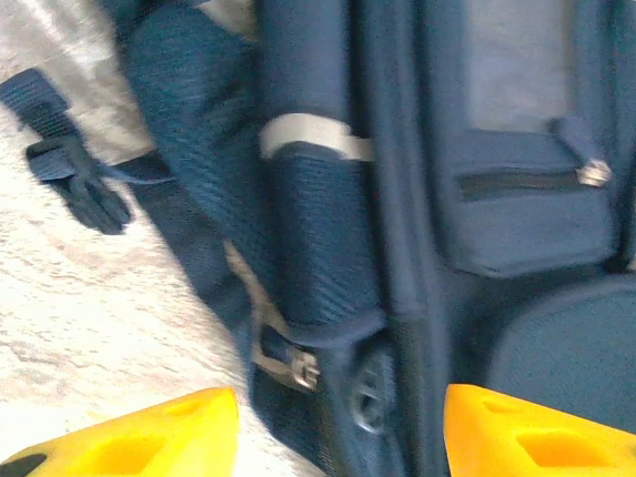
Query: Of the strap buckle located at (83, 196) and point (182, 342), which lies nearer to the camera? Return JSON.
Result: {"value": "strap buckle located at (83, 196)"}
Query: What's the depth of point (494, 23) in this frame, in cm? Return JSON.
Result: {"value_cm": 19.4}
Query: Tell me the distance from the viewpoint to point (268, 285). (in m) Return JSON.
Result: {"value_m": 0.170}
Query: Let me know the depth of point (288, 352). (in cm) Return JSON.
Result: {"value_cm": 17.4}
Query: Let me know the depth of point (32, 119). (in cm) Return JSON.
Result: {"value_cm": 14.9}
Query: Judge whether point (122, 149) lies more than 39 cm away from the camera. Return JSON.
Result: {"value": false}
